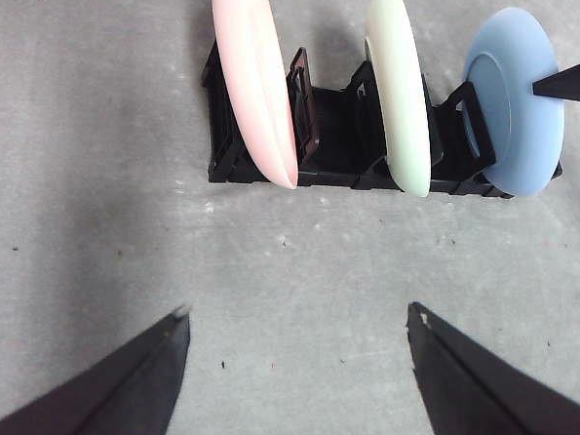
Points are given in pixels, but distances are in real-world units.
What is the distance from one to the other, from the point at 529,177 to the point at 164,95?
0.360 meters

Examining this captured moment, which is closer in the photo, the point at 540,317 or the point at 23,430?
the point at 23,430

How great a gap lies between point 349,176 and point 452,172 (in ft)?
0.487

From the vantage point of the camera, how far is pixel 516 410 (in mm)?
73

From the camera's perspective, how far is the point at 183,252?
38.5cm

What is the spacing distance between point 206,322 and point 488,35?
389 millimetres

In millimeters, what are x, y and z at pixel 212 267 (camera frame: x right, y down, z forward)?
(-68, 44, 390)

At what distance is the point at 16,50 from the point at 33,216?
0.504 feet

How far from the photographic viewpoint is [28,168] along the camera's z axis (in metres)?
0.359

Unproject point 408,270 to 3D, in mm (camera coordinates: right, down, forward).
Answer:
(127, 57, 472)

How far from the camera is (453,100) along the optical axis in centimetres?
52.9

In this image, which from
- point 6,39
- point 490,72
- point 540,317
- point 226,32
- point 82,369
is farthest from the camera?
point 540,317

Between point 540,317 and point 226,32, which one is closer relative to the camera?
point 226,32

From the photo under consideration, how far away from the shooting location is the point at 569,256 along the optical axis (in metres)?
0.586

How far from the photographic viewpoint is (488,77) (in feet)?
1.497

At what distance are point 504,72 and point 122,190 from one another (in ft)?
1.204

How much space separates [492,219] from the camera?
552 millimetres

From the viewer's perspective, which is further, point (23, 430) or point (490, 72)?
point (490, 72)

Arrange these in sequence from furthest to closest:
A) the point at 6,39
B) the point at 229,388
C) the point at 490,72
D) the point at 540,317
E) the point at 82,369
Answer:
the point at 540,317
the point at 490,72
the point at 6,39
the point at 229,388
the point at 82,369

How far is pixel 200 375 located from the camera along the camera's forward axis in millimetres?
357

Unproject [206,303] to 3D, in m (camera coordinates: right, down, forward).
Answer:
(-0.071, 0.073, 0.378)

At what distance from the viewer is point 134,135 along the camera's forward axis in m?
0.404

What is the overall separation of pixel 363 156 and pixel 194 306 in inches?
8.93
